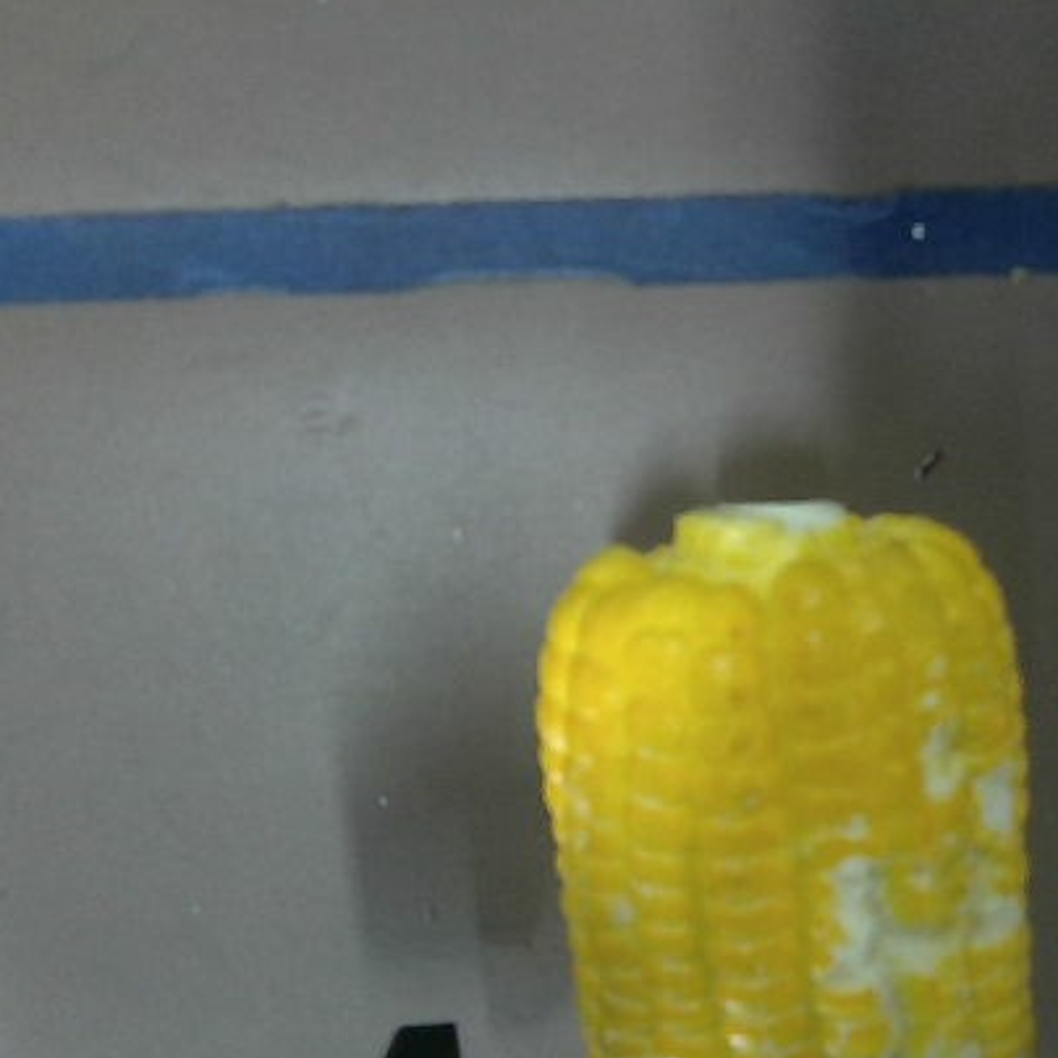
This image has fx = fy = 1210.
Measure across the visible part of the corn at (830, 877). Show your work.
Real span: about 4.8 cm
Endpoints: (562, 883), (1026, 873)
Apparent span = sqrt((1026 - 562)^2 + (883 - 873)^2) = 464 px
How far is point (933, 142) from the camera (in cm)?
14.1
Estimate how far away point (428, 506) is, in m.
0.152
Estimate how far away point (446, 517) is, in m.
0.152
